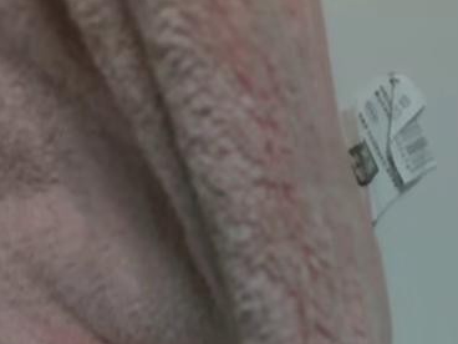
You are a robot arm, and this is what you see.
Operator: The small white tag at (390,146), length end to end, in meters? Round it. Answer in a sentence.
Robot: At its longest, the small white tag at (390,146) measures roughly 0.03 m.
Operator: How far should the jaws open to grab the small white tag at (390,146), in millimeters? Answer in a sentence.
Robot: The width of the small white tag at (390,146) is 21 mm.
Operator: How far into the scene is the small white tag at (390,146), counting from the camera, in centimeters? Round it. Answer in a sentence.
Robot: The depth of the small white tag at (390,146) is 20 cm.
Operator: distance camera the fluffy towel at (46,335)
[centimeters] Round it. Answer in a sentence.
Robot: The fluffy towel at (46,335) sits 18 cm from the camera.
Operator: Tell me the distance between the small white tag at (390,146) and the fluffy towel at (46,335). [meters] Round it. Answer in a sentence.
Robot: The 3D distance between the small white tag at (390,146) and the fluffy towel at (46,335) comes to 0.10 m.
